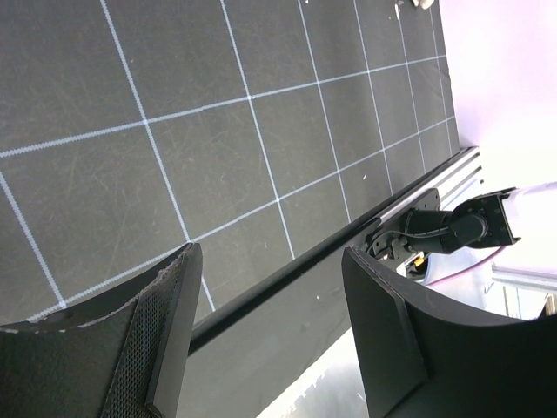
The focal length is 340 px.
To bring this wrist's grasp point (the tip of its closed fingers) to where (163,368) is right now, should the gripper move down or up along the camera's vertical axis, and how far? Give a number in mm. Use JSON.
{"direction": "down", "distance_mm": 27}

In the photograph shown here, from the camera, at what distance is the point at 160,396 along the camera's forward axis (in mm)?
96

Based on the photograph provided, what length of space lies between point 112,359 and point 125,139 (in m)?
0.23

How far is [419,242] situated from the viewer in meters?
0.49

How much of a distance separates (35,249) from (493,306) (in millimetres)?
864

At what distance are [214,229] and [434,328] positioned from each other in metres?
0.27

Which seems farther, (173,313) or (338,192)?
(338,192)

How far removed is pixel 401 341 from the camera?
8.1 centimetres

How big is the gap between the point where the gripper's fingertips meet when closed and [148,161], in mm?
176

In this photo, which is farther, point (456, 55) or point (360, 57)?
point (456, 55)

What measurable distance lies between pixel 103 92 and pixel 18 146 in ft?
0.23

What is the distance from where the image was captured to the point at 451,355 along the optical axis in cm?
5.8

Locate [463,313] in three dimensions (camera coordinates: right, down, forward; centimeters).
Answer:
(3.8, 2.1, 7.0)

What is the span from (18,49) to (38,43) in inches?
0.51

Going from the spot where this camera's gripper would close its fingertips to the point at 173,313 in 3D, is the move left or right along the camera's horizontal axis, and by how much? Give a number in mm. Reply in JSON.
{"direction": "left", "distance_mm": 30}

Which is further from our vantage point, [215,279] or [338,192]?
[338,192]

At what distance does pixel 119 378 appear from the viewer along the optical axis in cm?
7.0

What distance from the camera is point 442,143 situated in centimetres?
60.6

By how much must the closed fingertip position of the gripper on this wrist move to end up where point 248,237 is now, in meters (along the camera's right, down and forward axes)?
(-0.028, 0.008, 0.196)

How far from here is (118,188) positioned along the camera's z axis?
0.869ft

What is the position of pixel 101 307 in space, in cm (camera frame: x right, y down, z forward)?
(-4.2, 2.3, 7.9)

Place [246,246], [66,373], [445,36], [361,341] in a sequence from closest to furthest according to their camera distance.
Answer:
[66,373] < [361,341] < [246,246] < [445,36]

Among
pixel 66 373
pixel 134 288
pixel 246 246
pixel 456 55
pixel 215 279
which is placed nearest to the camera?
pixel 66 373

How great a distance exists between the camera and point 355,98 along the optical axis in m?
0.45

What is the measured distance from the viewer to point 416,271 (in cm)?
55.9

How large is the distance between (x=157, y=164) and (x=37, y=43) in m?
0.11

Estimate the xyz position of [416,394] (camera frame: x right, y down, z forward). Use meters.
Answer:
(0.030, 0.040, 0.074)
